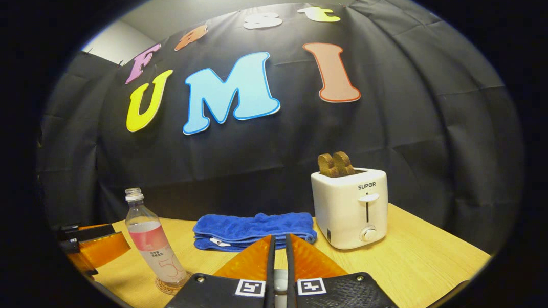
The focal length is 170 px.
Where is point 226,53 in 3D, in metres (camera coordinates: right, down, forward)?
(-0.200, -0.485, 0.549)

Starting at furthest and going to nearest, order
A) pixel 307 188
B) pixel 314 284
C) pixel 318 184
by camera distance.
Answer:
pixel 307 188 → pixel 318 184 → pixel 314 284

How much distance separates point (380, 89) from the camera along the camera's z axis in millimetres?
482

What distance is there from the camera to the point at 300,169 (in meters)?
0.475

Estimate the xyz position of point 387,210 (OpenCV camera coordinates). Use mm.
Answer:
(212, 114, 236)

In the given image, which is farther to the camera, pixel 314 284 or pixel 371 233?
pixel 371 233

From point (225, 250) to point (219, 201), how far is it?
0.222 m

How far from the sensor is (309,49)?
516 millimetres

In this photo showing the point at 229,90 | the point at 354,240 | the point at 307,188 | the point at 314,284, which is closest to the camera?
the point at 314,284

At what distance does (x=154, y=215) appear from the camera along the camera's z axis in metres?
0.173

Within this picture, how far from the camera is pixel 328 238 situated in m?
0.273

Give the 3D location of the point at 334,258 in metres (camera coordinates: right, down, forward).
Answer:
(0.110, 0.211, 0.223)

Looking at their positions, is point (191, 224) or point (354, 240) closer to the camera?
point (354, 240)

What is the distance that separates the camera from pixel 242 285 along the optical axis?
0.056 meters

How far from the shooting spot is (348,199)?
23.9 cm

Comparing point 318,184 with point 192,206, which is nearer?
point 318,184

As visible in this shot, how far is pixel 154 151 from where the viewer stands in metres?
0.521

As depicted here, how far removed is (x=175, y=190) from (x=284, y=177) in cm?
40.4

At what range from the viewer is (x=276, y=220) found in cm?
41.2

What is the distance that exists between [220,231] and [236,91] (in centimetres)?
48.0

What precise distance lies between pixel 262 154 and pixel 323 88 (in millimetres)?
326

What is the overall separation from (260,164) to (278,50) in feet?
1.646

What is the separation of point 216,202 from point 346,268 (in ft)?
1.443
